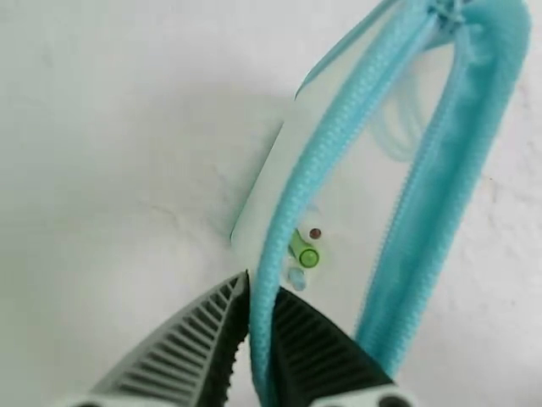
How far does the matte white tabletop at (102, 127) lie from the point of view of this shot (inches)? about 12.6 in
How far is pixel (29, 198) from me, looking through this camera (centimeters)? about 31.6 cm
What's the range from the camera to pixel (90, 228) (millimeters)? about 309 mm
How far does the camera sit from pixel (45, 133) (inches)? about 12.7 in
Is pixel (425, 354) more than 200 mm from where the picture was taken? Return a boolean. true
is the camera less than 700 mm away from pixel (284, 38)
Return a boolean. true
